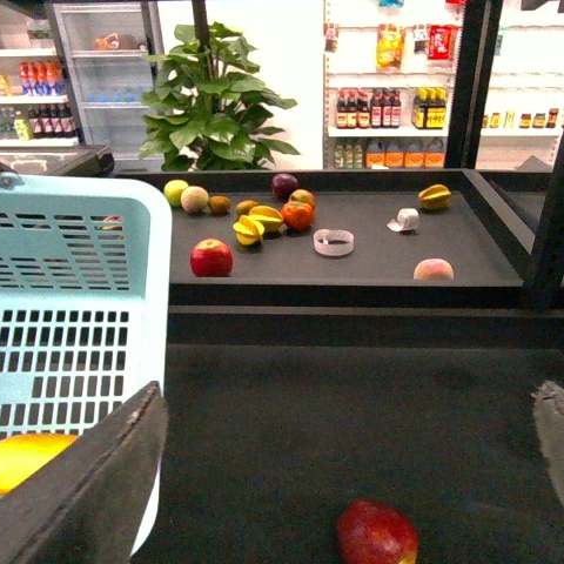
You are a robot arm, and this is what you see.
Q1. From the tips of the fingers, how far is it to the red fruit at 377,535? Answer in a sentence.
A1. Measured from the fingertips, the red fruit at 377,535 is 44.2cm away.

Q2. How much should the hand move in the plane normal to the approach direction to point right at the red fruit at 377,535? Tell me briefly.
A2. Move the gripper 6.9cm to the right and 38.4cm down.

